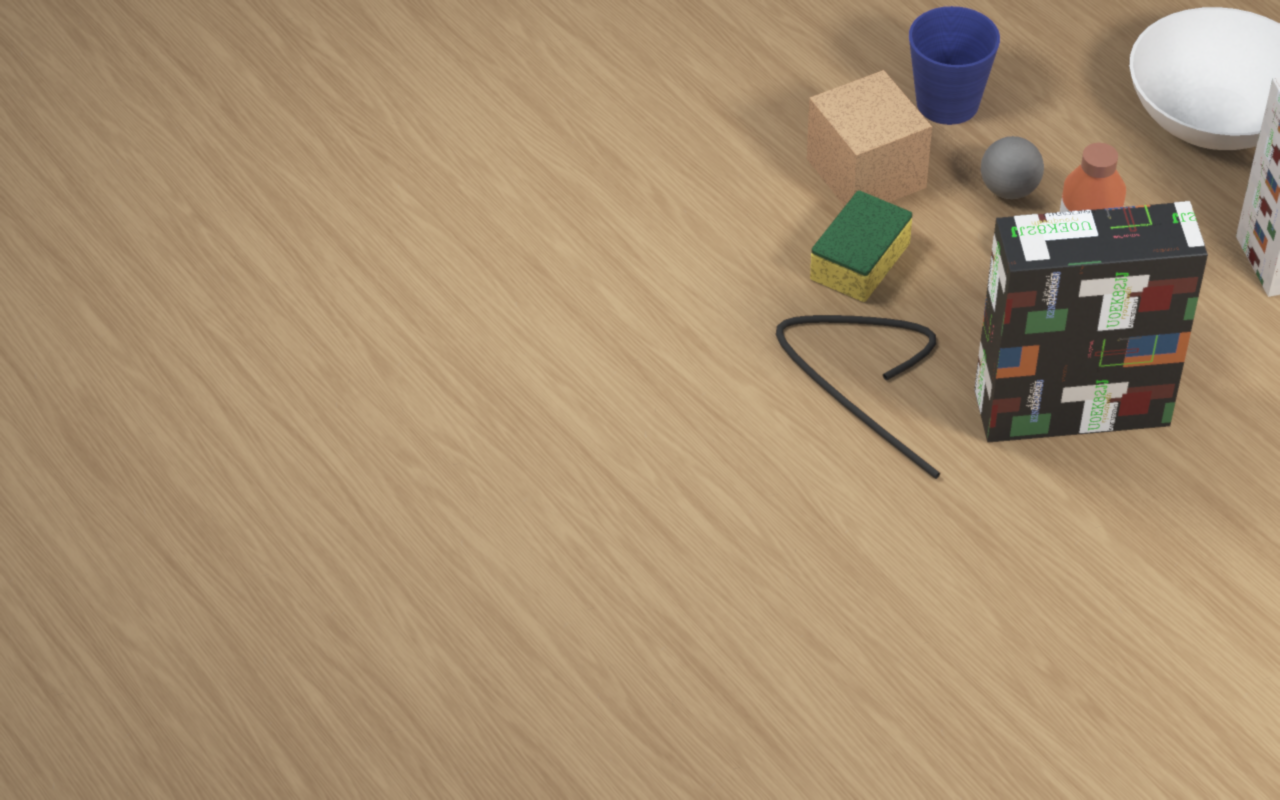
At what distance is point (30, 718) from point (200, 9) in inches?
32.64

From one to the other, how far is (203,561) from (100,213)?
421mm

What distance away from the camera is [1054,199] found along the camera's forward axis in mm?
2333

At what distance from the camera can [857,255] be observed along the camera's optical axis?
7.339 ft

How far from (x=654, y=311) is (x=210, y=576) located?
0.46m

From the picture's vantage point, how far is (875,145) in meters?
2.27

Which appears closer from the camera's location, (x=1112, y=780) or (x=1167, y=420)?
(x=1112, y=780)

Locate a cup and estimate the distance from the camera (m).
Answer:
(951, 62), 2.418 m

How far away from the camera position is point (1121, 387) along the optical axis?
6.925 feet

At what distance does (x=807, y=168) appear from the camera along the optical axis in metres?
2.37

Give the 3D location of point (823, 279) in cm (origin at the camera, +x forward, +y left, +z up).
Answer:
(226.2, -16.2, 10.6)

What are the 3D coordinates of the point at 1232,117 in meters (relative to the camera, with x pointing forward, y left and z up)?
(2.393, -0.553, 0.264)

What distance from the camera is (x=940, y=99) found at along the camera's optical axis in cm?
237.0

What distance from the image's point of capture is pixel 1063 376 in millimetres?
2093

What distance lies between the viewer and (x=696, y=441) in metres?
2.16

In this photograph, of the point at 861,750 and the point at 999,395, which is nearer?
the point at 861,750

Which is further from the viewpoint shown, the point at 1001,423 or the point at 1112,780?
the point at 1001,423

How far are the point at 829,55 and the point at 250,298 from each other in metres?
0.61
